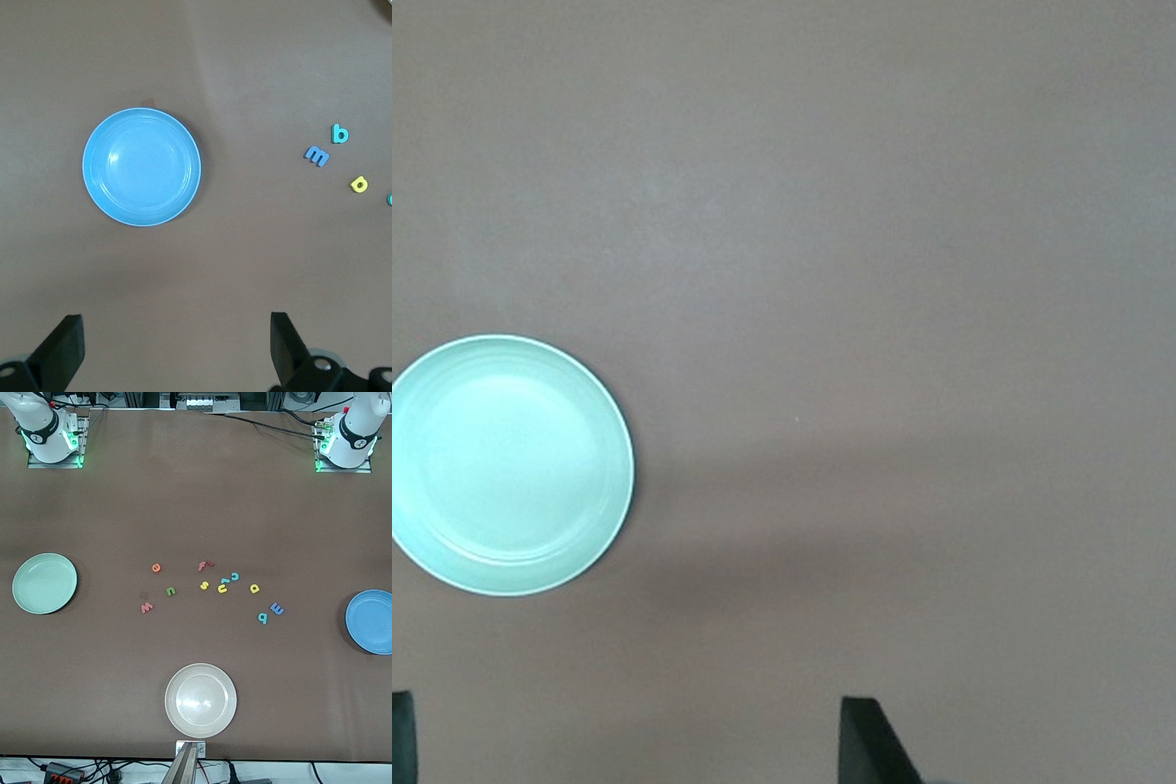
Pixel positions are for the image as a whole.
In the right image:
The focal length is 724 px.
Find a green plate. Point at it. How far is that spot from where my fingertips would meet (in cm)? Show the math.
Where the fingertips would meet: at (634, 712), depth ~ 16.4 cm
Green plate: at (500, 466), depth ~ 55.6 cm
Ahead = object depth - fingertip depth = 55.6 - 16.4 = 39.2 cm
Right of the fingertips ~ -12.9 cm
Down from the fingertips ~ -4.7 cm
Straight-line distance = sqrt(ahead**2 + right**2 + down**2) = sqrt(39.2**2 + (-12.9)**2 + (-4.7)**2) = 41.5 cm
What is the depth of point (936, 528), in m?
0.562
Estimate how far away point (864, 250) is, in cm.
52.9
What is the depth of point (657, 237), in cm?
53.0
